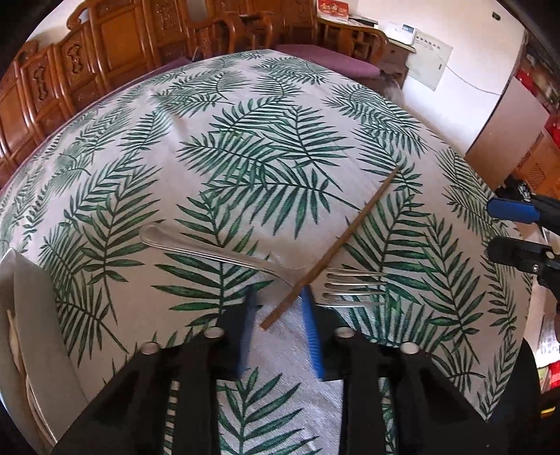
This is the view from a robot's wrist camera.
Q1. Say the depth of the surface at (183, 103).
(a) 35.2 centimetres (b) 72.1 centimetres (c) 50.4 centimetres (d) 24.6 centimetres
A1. d

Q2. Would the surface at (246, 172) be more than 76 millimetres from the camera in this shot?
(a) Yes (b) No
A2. a

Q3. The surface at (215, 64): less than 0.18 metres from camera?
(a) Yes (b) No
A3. b

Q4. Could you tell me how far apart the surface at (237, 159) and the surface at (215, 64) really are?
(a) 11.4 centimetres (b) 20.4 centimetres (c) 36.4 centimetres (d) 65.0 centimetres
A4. c

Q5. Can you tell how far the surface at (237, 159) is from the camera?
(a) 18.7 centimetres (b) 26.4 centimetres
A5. a

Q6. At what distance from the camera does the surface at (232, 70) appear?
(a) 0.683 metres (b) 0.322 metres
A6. b

